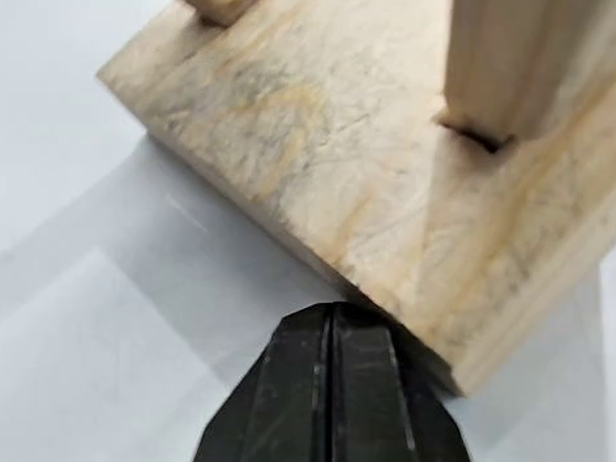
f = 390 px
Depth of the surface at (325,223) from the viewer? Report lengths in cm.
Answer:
7.8 centimetres
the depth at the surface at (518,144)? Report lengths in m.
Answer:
0.072 metres
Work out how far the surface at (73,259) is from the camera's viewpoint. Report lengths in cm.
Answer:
13.3 centimetres
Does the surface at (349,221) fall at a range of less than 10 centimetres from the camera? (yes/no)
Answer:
yes
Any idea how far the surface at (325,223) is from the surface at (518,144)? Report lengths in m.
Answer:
0.037 metres
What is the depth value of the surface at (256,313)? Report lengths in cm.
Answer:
10.4 centimetres
